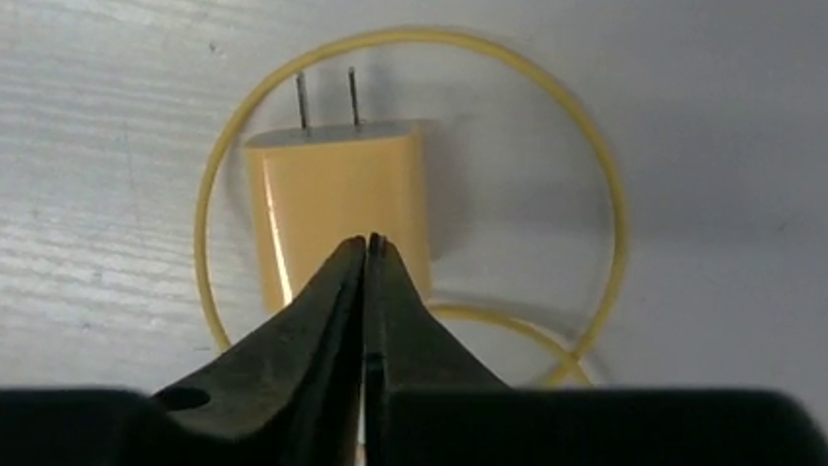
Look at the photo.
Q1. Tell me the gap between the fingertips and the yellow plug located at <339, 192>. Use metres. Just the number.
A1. 0.032

